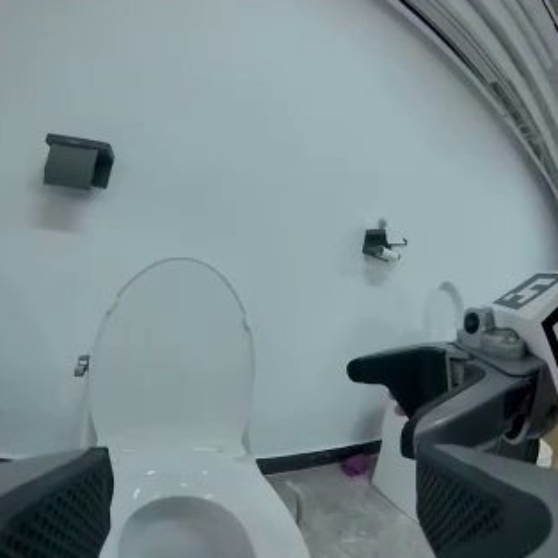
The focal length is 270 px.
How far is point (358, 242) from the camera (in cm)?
107.3
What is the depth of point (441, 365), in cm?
21.2
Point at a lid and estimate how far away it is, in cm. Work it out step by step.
Position in the image: (171, 358)
Opposite edges: (93, 352), (253, 355)
Size in the image = √((253 − 93)² + (355 − 352)²) = 160 px
Real size ≈ 34.4 cm
Depth = focal length × real size ÷ size in the image = 270 × 34.4 ÷ 160 = 58.0 cm
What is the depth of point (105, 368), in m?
0.484
